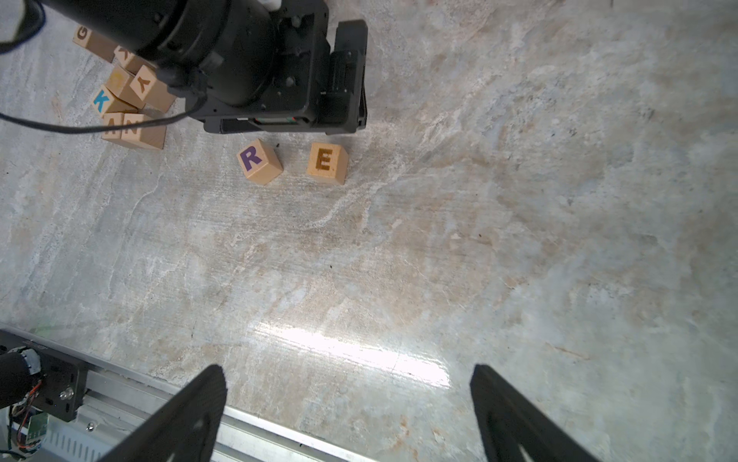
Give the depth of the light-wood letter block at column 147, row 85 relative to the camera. 30.0 centimeters
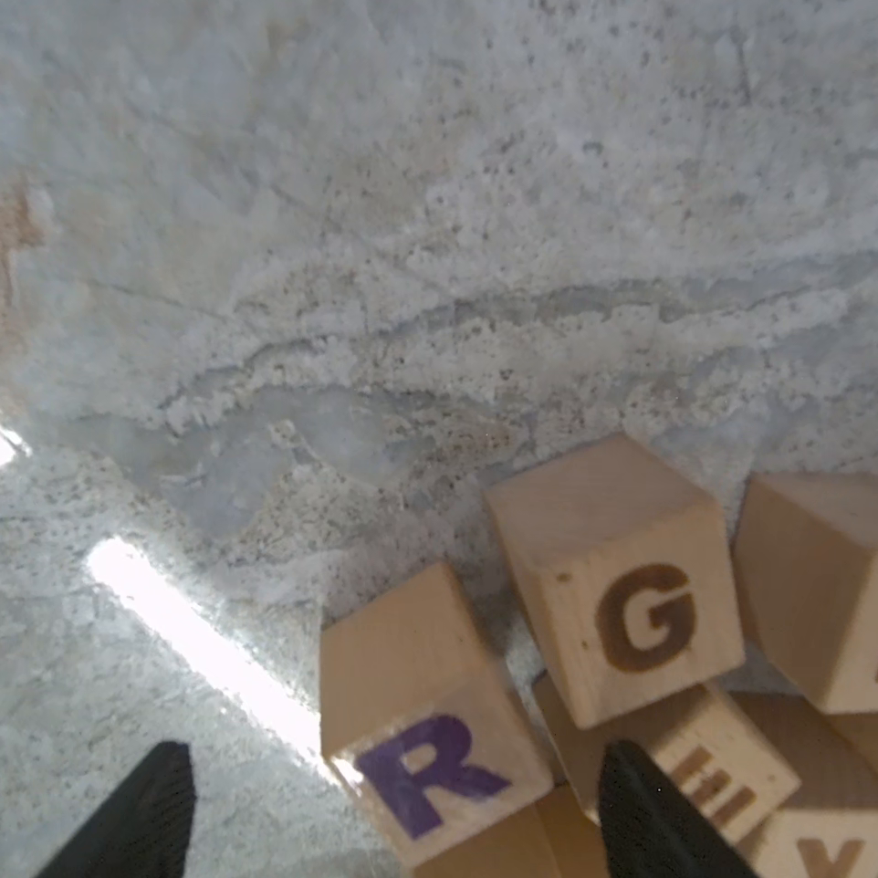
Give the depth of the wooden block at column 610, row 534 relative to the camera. 9.1 centimeters
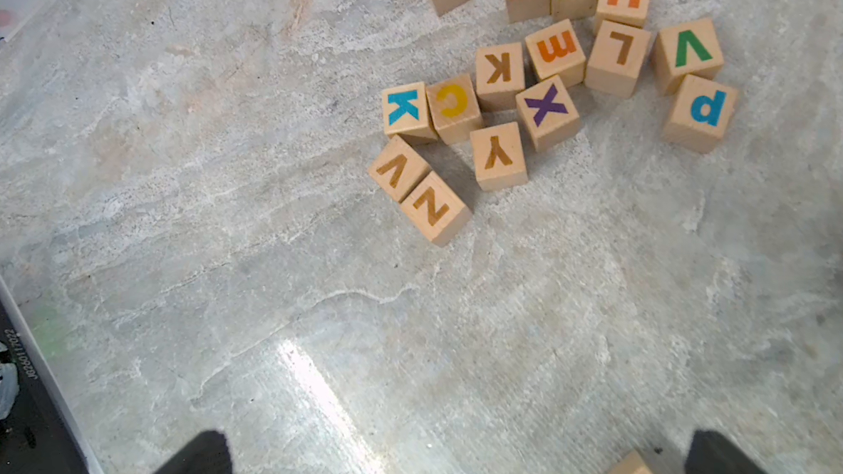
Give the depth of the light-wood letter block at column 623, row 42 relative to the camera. 28.7 centimeters
